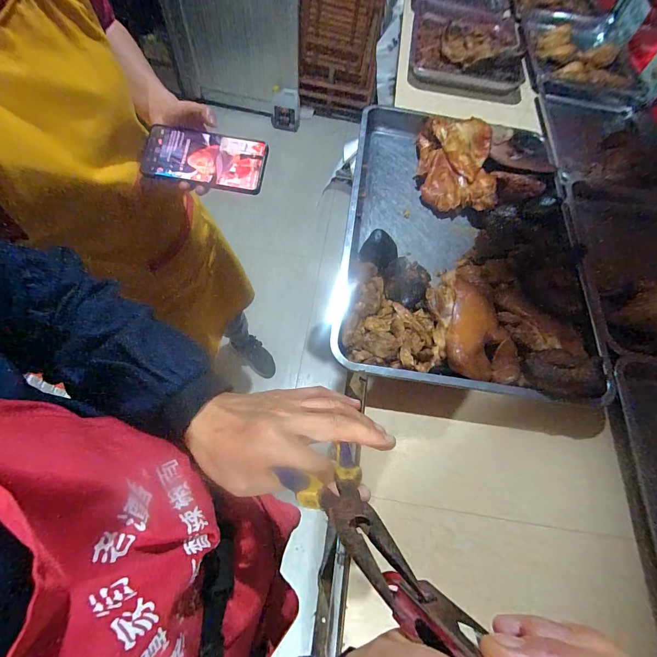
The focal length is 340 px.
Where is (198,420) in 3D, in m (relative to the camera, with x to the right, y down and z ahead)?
(-0.110, 0.078, 0.286)

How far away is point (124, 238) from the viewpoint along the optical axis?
0.483 meters

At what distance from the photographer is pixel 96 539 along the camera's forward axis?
21.4 centimetres

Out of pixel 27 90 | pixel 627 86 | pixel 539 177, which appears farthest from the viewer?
pixel 627 86

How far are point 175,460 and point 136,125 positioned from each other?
1.420 feet

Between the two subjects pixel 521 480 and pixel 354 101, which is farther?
pixel 354 101

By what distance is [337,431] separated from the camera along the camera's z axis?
0.278 metres

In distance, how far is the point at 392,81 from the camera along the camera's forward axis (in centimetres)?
122.8

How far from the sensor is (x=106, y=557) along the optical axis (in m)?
0.217

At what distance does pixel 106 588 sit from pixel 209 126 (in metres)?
0.494

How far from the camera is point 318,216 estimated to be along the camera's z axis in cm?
190.3

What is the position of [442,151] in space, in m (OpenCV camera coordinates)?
(0.221, -0.345, 0.660)

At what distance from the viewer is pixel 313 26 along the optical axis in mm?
1871

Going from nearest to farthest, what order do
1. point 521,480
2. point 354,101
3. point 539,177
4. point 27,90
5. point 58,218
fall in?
point 27,90 → point 58,218 → point 521,480 → point 539,177 → point 354,101

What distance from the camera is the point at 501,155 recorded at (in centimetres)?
68.6

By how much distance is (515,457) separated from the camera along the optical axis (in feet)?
1.486

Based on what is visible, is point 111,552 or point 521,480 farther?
point 521,480

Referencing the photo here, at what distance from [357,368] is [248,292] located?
1.927 feet

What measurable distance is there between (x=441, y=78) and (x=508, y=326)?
71.9 cm

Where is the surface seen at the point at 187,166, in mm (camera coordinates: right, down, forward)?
(-190, -218, 458)

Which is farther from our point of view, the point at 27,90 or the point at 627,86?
the point at 627,86

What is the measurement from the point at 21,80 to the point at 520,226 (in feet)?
2.233

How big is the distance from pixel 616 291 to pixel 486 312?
0.261m
